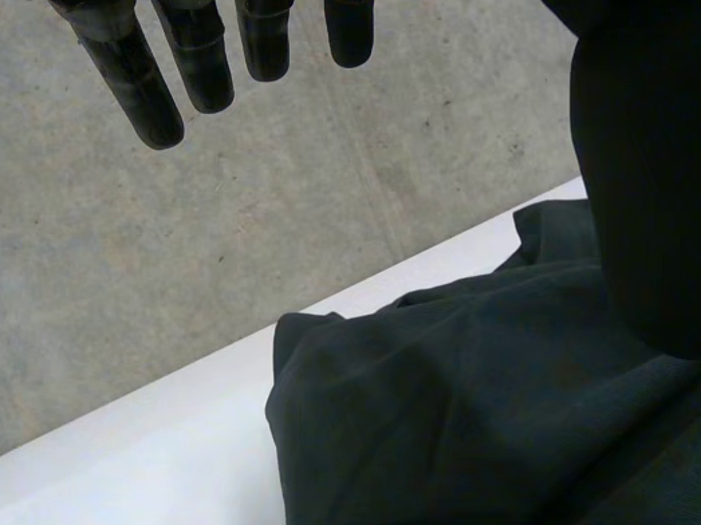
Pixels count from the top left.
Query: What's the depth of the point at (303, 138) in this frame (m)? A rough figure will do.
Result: 0.64 meters
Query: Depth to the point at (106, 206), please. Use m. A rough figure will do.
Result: 0.59 meters
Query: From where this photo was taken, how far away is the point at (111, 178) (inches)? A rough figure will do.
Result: 23 inches
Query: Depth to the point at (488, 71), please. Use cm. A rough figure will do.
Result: 69 centimeters
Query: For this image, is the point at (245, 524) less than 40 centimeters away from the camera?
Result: yes
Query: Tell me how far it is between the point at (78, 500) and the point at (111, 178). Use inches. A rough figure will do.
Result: 13 inches
